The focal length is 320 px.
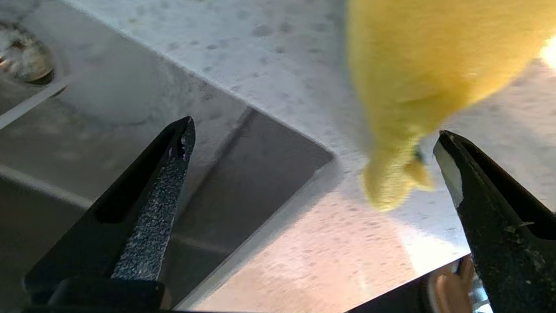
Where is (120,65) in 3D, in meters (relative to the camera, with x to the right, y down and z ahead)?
(-0.173, -0.101, 0.359)

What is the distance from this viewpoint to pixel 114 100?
0.395 meters

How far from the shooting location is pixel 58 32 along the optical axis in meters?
0.348

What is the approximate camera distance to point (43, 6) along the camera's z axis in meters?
0.332

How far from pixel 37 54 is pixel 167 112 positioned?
0.507ft

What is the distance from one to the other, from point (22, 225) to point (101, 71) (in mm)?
329

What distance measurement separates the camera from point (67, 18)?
0.336m

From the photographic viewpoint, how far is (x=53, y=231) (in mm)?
536

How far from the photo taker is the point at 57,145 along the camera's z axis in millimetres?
467

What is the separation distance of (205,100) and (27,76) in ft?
0.726

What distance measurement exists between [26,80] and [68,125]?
0.229 feet

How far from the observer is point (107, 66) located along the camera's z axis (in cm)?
36.3

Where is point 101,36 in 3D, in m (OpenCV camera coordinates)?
(-0.186, -0.126, 0.344)

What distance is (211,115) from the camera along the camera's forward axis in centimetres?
38.6

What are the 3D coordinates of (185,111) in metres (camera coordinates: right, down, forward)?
(-0.110, -0.054, 0.388)

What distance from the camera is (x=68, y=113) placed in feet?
1.390

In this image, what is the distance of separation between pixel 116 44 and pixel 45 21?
0.076m
